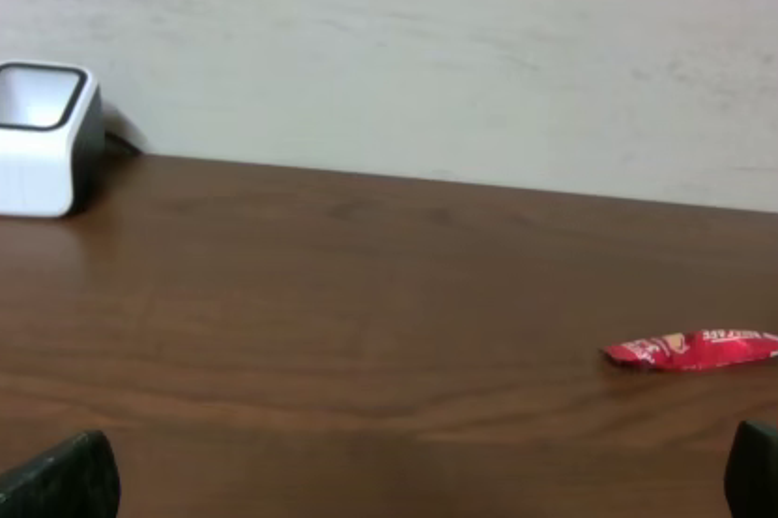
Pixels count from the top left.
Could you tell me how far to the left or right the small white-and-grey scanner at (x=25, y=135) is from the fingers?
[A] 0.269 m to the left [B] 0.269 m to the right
[A]
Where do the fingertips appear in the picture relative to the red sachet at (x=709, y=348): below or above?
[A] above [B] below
[B]
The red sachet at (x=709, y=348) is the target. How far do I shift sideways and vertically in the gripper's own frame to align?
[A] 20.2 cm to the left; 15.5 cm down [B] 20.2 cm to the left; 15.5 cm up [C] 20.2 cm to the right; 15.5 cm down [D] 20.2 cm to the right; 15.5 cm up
[C]
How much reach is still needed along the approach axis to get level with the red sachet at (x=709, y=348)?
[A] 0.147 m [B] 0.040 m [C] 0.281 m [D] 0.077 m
[C]
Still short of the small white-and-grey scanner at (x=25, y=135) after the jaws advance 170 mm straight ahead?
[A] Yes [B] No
[A]
